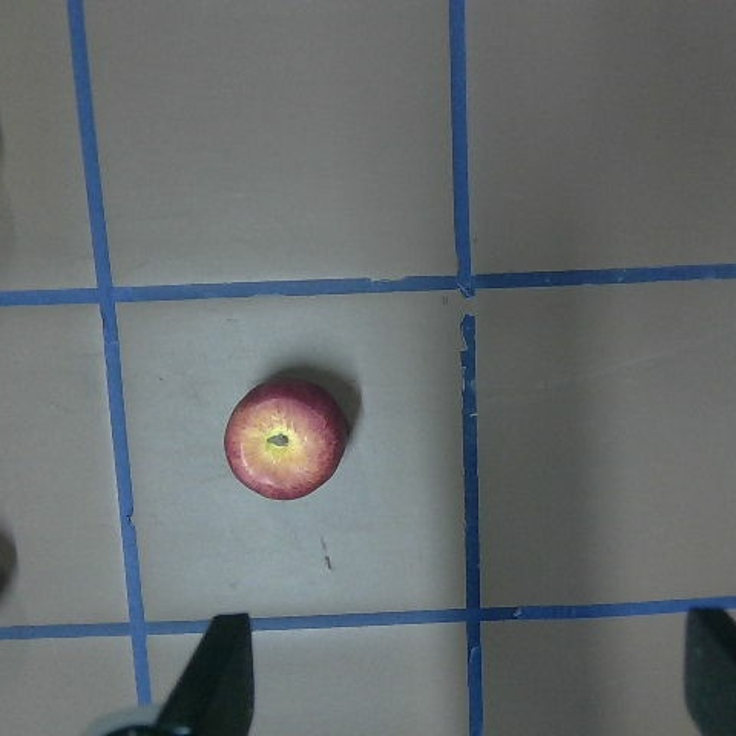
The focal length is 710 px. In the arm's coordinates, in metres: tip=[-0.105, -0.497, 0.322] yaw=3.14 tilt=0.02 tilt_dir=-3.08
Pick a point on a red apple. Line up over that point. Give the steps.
Red apple: pixel (287, 430)
Going straight down, the gripper lands at: (419, 401)
Error right in the image: about -0.081 m
Error up in the image: about -0.006 m
Image right, in the arm's axes = (cos(yaw), sin(yaw)) = (cos(3.14), sin(3.14)) = (-1.000, 0.002)
Image up, in the arm's axes = (-sin(yaw), cos(yaw)) = (-0.002, -1.000)
Move = error right * image right + error up * image up = -0.081 * (-1.000, 0.002) + (-0.006) * (-0.002, -1.000) = (0.081, 0.006) m
New position = tip + move = (-0.105, -0.497) + (0.081, 0.006) = (-0.024, -0.491) m
Length of the move = sqrt(0.081^2 + 0.006^2) = 0.081 m
Lined up already (within 0.02 m)? 0.081 >= 0.02, so no
